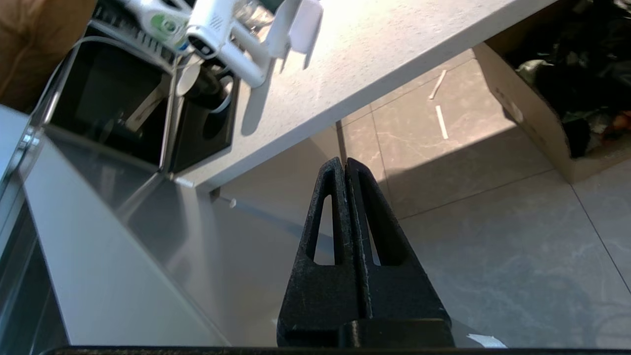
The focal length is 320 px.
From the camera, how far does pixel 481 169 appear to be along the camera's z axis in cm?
122.0

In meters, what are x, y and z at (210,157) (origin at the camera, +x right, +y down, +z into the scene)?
(-0.259, -0.048, 0.791)

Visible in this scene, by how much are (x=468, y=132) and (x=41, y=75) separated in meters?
1.385

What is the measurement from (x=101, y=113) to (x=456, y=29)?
2.686ft

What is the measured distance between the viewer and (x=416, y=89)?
5.007ft

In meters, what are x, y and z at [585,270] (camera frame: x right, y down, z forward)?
(0.791, 0.274, 0.939)

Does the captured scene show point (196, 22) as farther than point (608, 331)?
No

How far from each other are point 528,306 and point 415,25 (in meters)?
0.941

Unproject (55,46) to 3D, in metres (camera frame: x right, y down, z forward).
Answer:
(-0.598, -0.301, 0.739)

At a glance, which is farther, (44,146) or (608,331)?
(608,331)

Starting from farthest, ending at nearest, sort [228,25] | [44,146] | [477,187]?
1. [477,187]
2. [228,25]
3. [44,146]

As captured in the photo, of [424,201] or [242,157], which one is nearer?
[242,157]

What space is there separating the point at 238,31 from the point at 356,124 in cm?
104.9

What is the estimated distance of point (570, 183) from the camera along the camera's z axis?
1021 mm

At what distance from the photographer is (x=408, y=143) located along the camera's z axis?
4.758ft

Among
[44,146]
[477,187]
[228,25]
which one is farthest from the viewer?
[477,187]

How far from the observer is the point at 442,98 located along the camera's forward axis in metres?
1.426

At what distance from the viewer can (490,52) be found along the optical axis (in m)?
0.995

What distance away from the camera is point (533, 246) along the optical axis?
1.037m

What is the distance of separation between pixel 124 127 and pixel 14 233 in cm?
41.9

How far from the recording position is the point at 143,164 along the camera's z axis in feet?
2.744

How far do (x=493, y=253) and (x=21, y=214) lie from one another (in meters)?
1.236

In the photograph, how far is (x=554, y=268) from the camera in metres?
0.984
